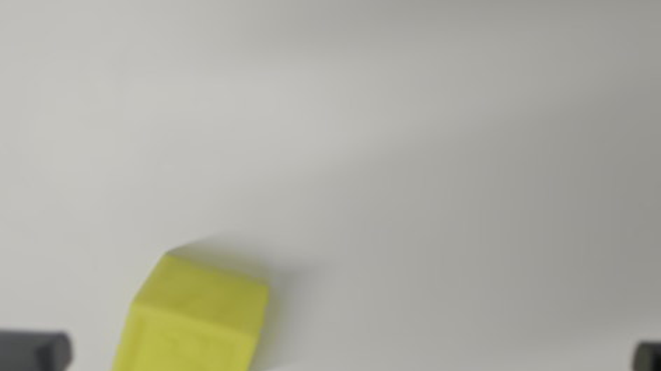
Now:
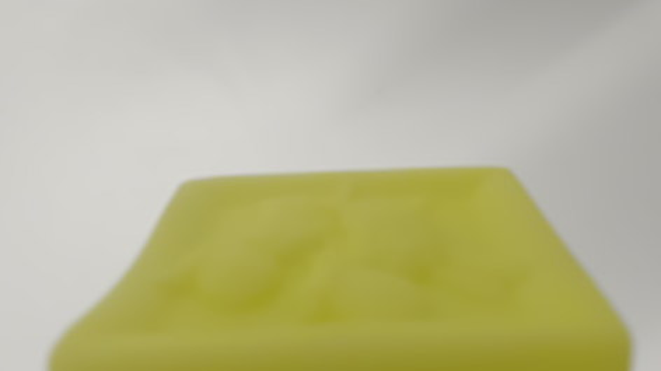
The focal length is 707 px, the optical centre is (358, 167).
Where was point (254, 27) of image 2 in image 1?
[134, 235]
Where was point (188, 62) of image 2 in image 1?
[70, 242]
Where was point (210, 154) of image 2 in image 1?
[61, 317]
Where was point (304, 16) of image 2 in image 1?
[178, 241]
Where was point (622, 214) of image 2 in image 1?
out of view
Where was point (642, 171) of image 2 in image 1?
out of view
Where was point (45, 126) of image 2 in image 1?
out of view
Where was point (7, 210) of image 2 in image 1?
out of view
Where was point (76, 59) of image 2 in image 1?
out of view
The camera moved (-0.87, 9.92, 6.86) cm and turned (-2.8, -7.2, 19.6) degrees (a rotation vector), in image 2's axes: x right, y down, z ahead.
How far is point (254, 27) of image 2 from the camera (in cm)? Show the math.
In image 1: (134, 235)
Lens distortion: small
With the camera's turn undone = (134, 235) rotated by (2.8, 7.2, -19.6) degrees = (256, 253)
Disparity in y = 253 - 27 = 226 px
Pixels from centre = 253 - 167 = 86 px
Depth = (focal length × move down - pixels from centre × move ahead) / disparity = (707 × 9.92 - 86 × 6.86) / 226 = (7013.44 - 589.96) / 226 = 6423.48 / 226 = 28.4 cm
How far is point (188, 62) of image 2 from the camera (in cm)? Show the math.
In image 1: (70, 242)
Lens distortion: small
With the camera's turn undone = (70, 242) rotated by (2.8, 7.2, -19.6) degrees = (203, 279)
Disparity in y = 279 - 62 = 217 px
Pixels from centre = 279 - 167 = 112 px
Depth = (focal length × move down - pixels from centre × move ahead) / disparity = (707 × 9.92 - 112 × 6.86) / 217 = (7013.44 - 768.32) / 217 = 6245.12 / 217 = 28.8 cm
